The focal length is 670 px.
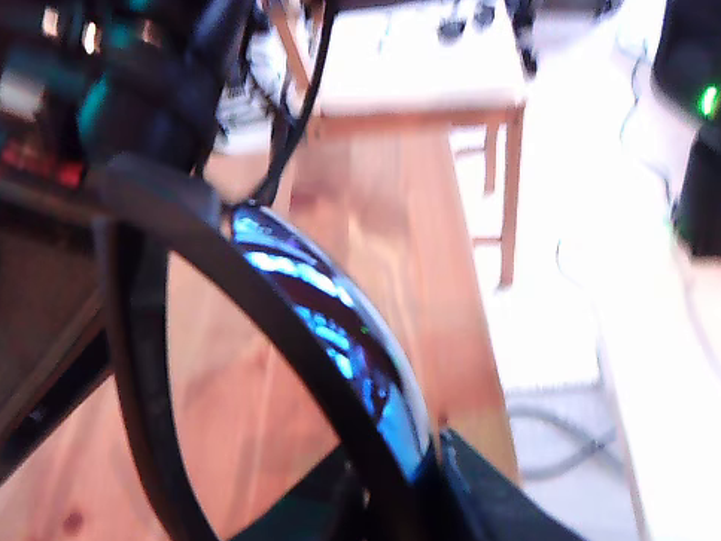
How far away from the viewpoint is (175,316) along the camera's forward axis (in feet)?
1.433

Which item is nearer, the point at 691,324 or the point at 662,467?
the point at 662,467

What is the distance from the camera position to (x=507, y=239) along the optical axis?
4.683 feet

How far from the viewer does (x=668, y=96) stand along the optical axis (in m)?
0.368

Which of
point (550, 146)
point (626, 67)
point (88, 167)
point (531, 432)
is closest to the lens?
point (88, 167)

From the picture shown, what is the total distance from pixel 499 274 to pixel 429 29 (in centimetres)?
54.0

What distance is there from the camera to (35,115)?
0.548ft

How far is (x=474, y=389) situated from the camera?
14.25 inches

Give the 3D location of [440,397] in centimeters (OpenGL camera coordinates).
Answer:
(4.3, -6.9, -36.1)

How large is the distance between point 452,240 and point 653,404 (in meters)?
0.179

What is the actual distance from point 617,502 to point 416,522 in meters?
1.140

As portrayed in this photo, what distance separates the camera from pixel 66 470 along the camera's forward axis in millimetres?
352

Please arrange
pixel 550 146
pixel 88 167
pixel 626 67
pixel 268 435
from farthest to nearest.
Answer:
pixel 626 67
pixel 550 146
pixel 268 435
pixel 88 167

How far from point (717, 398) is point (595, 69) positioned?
2210 millimetres

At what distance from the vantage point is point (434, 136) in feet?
1.886

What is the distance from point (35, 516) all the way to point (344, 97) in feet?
3.180

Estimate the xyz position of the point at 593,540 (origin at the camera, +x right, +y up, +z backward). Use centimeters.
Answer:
(37.4, -43.3, -105.6)

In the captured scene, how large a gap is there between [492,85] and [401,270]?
82.4 centimetres

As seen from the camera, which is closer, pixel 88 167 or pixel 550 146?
pixel 88 167

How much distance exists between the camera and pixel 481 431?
0.341 metres

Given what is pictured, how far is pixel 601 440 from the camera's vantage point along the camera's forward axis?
119.9 cm

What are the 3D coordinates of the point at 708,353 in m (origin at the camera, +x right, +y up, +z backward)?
(0.184, -0.044, -0.352)

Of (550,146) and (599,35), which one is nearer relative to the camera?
(550,146)
